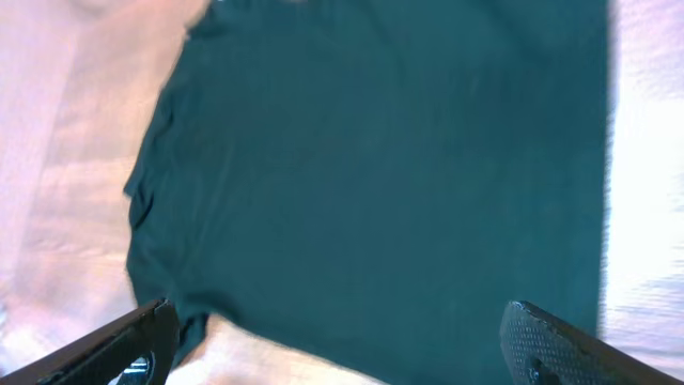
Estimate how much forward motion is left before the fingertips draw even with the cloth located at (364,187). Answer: 0.241 m
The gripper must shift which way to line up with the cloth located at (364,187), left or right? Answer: Right
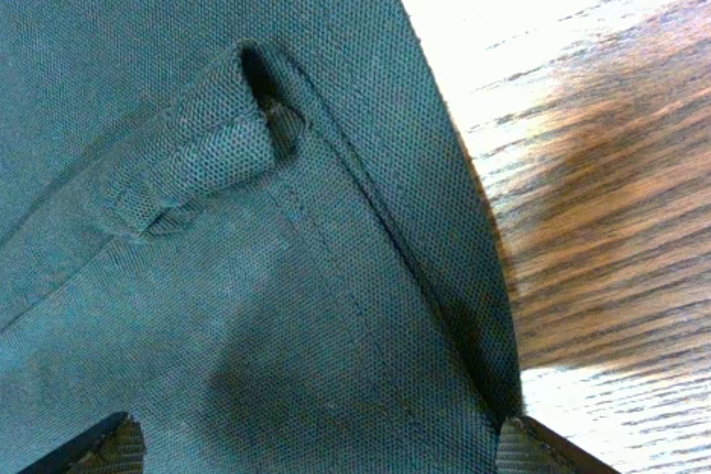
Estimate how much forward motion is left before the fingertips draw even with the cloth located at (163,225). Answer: 0.048 m
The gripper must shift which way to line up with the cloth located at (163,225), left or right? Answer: Left
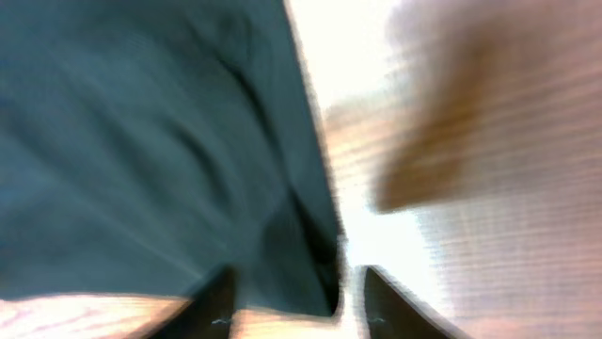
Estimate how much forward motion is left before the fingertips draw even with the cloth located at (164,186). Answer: 0.047 m
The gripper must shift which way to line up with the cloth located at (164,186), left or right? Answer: Left
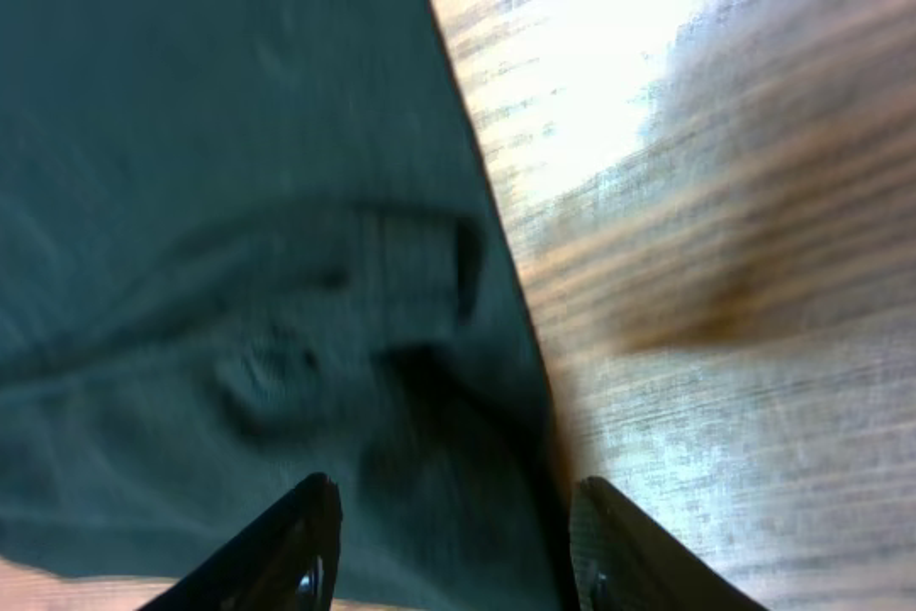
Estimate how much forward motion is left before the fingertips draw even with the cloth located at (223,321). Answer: 0.069 m
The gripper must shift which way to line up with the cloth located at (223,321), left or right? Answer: Left
